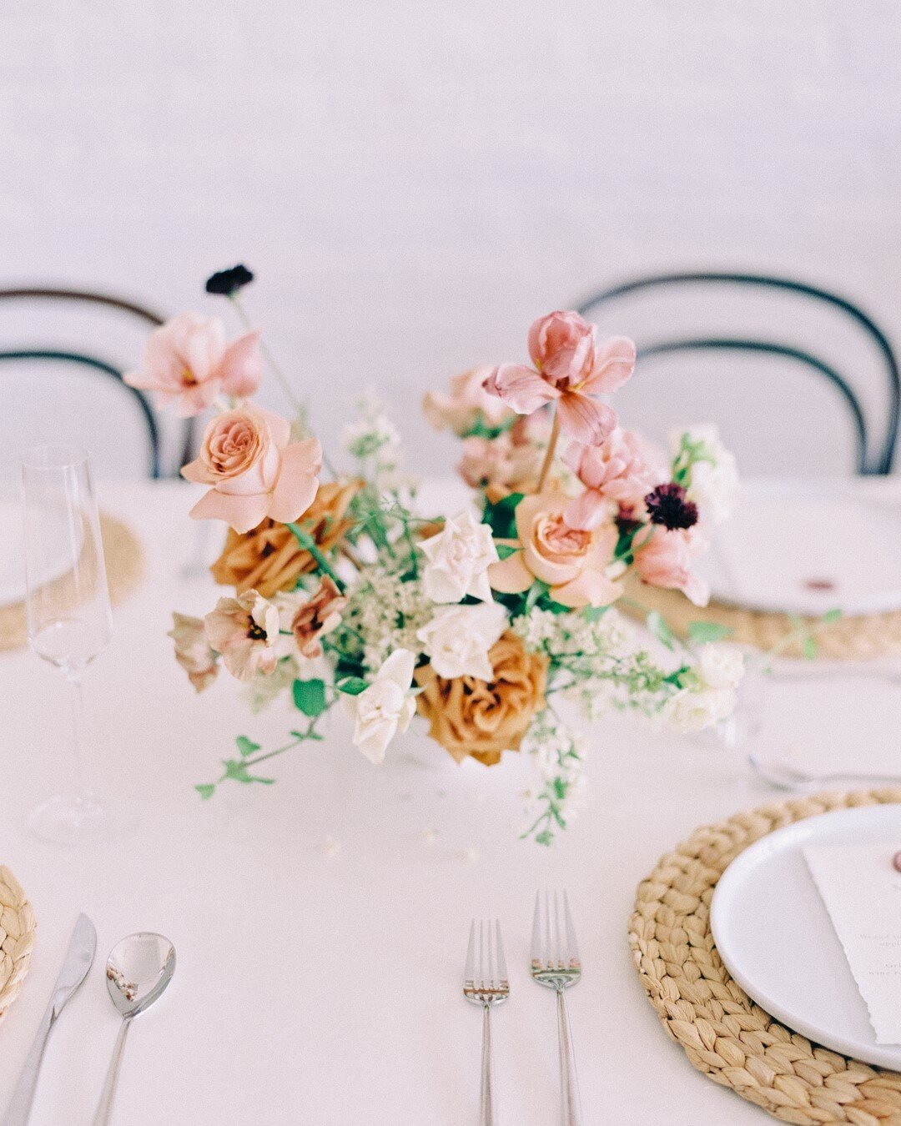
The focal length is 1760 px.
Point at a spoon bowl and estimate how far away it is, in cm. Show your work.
Position in the image: (138, 971)
Opposite edges: (119, 1011), (158, 935)
Size in pixels = sqrt((158 - 119)**2 + (1011 - 935)**2) = 85 px
Physical size ~ 4.6 cm
Distance = focal length * physical size / size in pixels = 1760 * 4.6 / 85 = 95.2 cm
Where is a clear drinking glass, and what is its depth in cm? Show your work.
Position in the image: (65, 615)
Opposite edges: (55, 446), (83, 841)
Size in pixels = sqrt((83 - 55)**2 + (841 - 446)**2) = 396 px
Physical size ~ 23.0 cm
Distance = focal length * physical size / size in pixels = 1760 * 23.0 / 396 = 102.2 cm
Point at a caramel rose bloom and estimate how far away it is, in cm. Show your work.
Position in the image: (280, 546)
Opposite edges: (221, 585), (360, 486)
Size in pixels = sqrt((360 - 221)**2 + (585 - 486)**2) = 171 px
Physical size ~ 10.0 cm
Distance = focal length * physical size / size in pixels = 1760 * 10.0 / 171 = 102.9 cm
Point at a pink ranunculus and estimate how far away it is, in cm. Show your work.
Position in the image: (568, 375)
Opposite edges: (492, 370), (625, 379)
Size in pixels = sqrt((625 - 492)**2 + (379 - 370)**2) = 133 px
Physical size ~ 7.2 cm
Distance = focal length * physical size / size in pixels = 1760 * 7.2 / 133 = 95.3 cm
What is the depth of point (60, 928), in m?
1.00
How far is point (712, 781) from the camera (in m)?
1.13
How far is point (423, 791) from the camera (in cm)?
111.9
